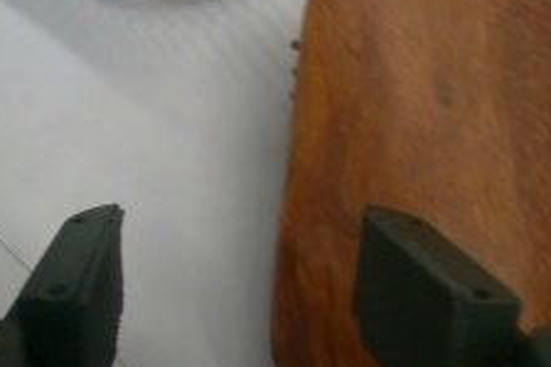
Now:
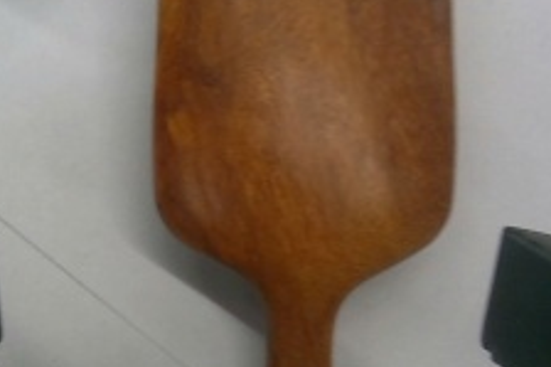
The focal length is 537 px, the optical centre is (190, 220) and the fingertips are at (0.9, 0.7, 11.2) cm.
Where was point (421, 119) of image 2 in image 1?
out of view
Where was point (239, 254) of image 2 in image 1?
out of view
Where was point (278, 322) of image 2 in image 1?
out of view
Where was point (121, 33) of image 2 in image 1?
[225, 123]
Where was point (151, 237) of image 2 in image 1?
out of view
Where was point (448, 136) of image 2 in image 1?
out of view
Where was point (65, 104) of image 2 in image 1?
[158, 199]
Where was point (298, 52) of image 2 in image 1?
[457, 213]
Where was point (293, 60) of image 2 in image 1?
[450, 221]
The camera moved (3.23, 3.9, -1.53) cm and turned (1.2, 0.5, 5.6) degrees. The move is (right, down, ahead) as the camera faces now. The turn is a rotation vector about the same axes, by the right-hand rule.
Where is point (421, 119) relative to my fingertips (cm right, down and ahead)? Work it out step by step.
Same point in image 1: out of view, so can't triangulate
Depth ≈ 13.9 cm
Right of the camera = (x - centre x) * depth / focal length = (421 - 190) * 13.9 / 537 = 6.0 cm
Down from the camera = (y - centre y) * depth / focal length = (119 - 220) * 13.9 / 537 = -2.6 cm
From the fingertips = (right, down, depth) - fingertips = (6.0, -2.6, 13.9) - (0.9, 0.7, 11.2) = (5.1, -3.3, 2.7) cm
Is that point where the fingertips would close? no
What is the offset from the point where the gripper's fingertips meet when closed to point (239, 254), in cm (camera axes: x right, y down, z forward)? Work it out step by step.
Same point in image 1: out of view, so can't triangulate
Depth ≈ 13.7 cm
Right of the camera = (x - centre x) * depth / focal length = (239 - 190) * 13.7 / 537 = 1.3 cm
Down from the camera = (y - centre y) * depth / focal length = (254 - 220) * 13.7 / 537 = 0.9 cm
From the fingertips = (right, down, depth) - fingertips = (1.3, 0.9, 13.7) - (0.9, 0.7, 11.2) = (0.4, 0.2, 2.5) cm
Is that point where the fingertips would close? no
